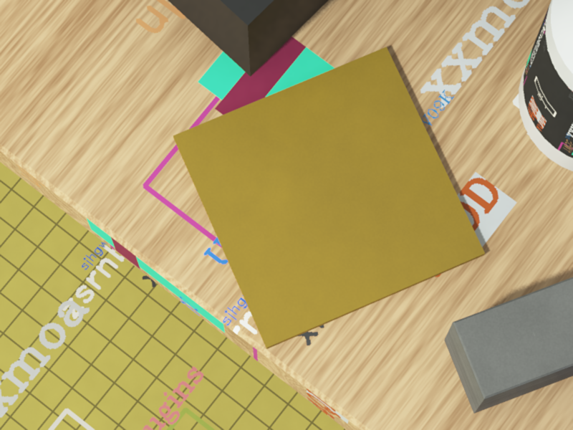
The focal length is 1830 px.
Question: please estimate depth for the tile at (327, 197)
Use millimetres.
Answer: 700

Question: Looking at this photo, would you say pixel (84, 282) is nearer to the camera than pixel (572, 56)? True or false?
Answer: false

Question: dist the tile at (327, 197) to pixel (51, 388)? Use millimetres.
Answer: 641

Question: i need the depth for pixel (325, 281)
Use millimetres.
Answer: 692

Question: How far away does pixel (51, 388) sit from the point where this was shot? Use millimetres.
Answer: 1300

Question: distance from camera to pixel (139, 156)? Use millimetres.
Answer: 707

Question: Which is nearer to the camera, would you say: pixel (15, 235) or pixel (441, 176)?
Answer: pixel (441, 176)

